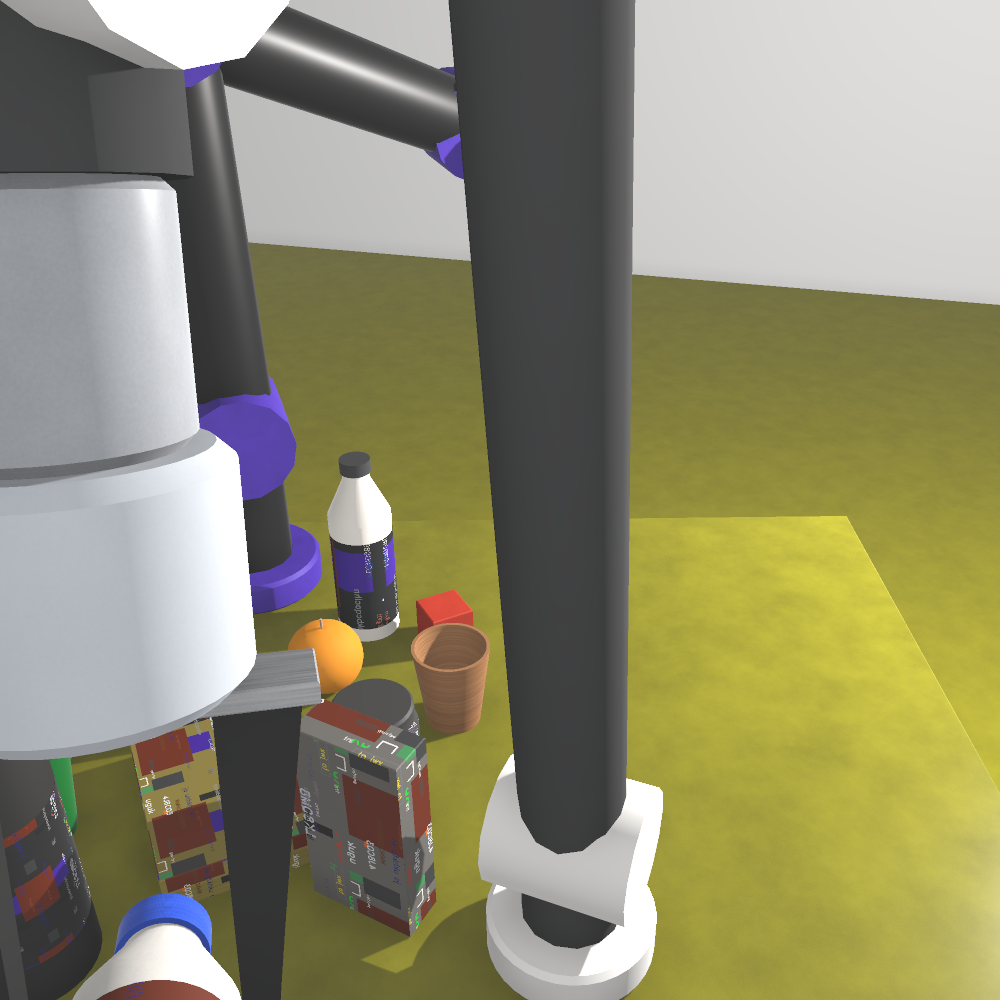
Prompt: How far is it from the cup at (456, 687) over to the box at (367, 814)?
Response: about 20.6 cm

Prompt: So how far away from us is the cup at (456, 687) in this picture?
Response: about 91.4 cm

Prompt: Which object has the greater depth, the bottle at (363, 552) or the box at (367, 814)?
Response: the bottle

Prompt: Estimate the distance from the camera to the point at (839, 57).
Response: about 350.1 cm

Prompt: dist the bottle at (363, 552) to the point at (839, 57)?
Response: about 317.1 cm

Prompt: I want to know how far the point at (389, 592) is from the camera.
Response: about 105.7 cm

